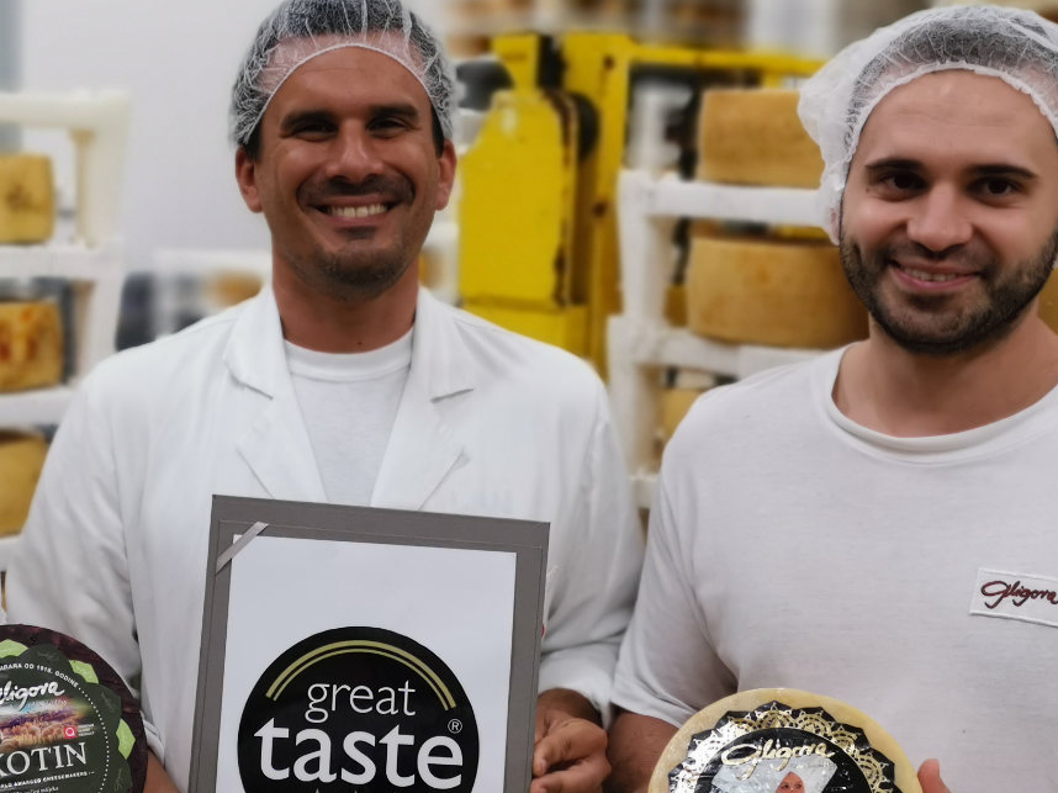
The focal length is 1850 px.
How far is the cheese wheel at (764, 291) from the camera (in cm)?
166.0
